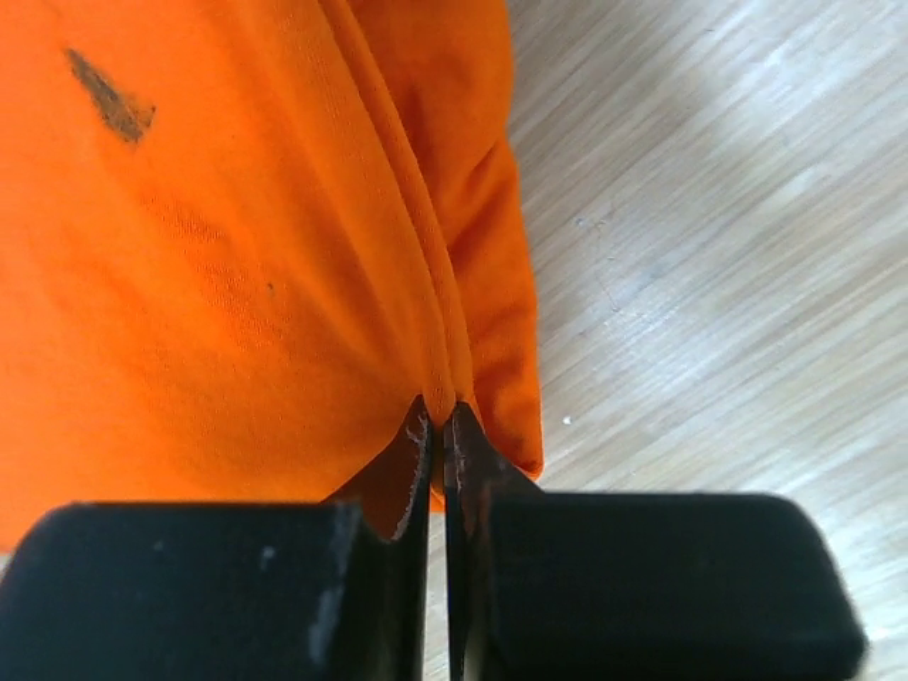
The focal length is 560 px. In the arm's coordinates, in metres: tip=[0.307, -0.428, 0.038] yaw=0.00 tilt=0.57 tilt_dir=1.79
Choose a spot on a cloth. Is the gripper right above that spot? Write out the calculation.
Cloth: at (263, 241)
Where the gripper would land: (451, 385)
Gap right in the image ≈ -0.052 m
Gap up in the image ≈ 0.042 m
Image right, in the arm's axes = (cos(yaw), sin(yaw)) = (cos(0.00), sin(0.00)) = (1.000, 0.000)
Image up, in the arm's axes = (-sin(yaw), cos(yaw)) = (0.000, 1.000)
Move = gap right * image right + gap up * image up = -0.052 * (1.000, 0.000) + 0.042 * (0.000, 1.000) = (-0.052, 0.042) m
New position = tip + move = (0.307, -0.428) + (-0.052, 0.042) = (0.255, -0.386) m
Distance to move = sqrt((-0.052)^2 + 0.042^2) = 0.067 m
Lined up (within 0.02 m)? 0.067 >= 0.02, so no
